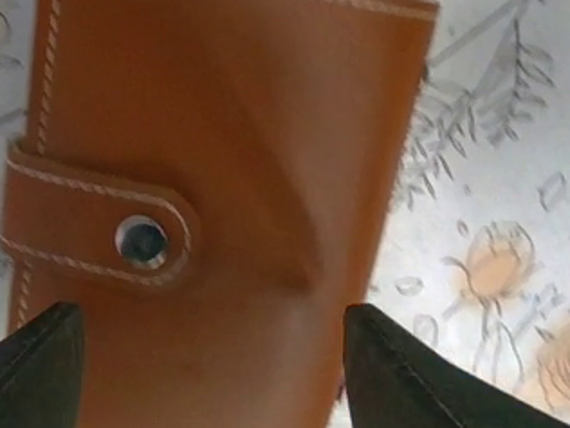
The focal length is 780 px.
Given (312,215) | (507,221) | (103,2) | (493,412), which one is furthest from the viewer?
(507,221)

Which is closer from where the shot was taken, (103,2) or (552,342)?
(103,2)

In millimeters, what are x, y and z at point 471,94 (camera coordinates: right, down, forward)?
(41, -26, 174)

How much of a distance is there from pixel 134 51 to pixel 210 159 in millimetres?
24

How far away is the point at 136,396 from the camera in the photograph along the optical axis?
159mm

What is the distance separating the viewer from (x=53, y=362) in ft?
0.391

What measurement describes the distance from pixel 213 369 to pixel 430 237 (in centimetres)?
6.1

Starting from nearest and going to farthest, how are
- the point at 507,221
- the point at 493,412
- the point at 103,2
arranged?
the point at 493,412
the point at 103,2
the point at 507,221

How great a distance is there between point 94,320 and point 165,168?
3.4 centimetres

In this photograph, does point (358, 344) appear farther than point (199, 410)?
No

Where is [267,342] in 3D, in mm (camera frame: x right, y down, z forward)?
(-4, 26, 161)

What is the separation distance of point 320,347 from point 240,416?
0.074 ft

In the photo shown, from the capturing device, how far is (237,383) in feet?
0.535

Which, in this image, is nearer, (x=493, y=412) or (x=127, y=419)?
(x=493, y=412)

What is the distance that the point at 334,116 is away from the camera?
146 mm

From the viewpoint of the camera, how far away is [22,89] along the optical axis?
159 mm

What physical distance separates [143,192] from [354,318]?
0.147ft

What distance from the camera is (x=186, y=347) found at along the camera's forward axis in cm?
15.7

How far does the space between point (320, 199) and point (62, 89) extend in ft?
0.173

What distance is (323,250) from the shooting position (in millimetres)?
157

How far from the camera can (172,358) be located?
15.7cm

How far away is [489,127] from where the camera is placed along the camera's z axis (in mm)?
177

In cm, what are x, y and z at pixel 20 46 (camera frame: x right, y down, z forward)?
(-5.5, -3.5, 15.7)
